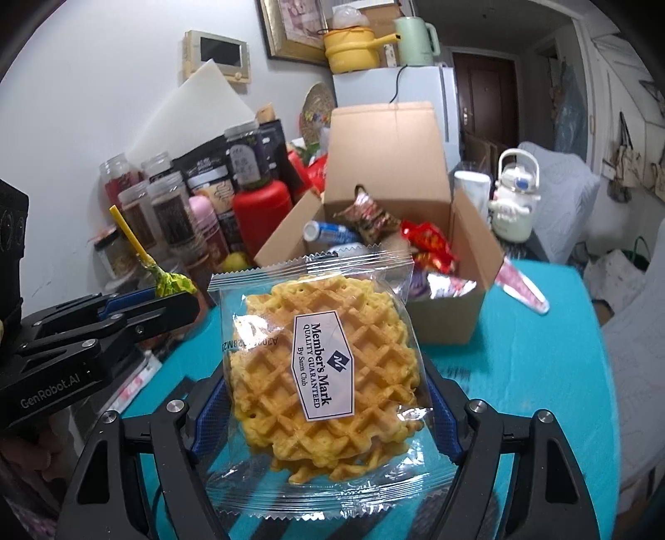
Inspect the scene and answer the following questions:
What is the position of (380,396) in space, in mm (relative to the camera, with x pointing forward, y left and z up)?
(84, -19, -40)

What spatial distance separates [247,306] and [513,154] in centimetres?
57.9

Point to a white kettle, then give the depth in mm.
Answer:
(513, 203), 384 mm

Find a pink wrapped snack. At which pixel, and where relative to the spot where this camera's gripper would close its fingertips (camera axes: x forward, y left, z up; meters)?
(522, 287), offset (0.182, -0.299, 0.031)

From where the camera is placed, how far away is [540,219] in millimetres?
500

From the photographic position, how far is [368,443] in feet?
0.248

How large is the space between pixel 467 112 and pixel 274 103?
3.421 metres

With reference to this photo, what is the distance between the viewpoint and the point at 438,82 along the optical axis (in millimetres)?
691

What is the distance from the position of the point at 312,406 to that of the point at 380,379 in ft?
0.086

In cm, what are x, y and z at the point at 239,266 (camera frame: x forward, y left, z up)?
(44.4, 15.9, 3.1)

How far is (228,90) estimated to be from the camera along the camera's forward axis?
489 mm

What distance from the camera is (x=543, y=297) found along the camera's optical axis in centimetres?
28.6

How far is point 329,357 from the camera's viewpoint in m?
0.091

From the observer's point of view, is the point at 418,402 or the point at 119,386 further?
the point at 119,386

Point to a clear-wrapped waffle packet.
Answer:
[322,361]

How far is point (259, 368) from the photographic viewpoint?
9.3 cm

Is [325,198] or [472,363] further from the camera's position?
[325,198]

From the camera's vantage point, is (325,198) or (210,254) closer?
(210,254)

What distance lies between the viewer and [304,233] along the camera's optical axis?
36.4cm

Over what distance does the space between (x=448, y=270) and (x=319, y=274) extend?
294mm
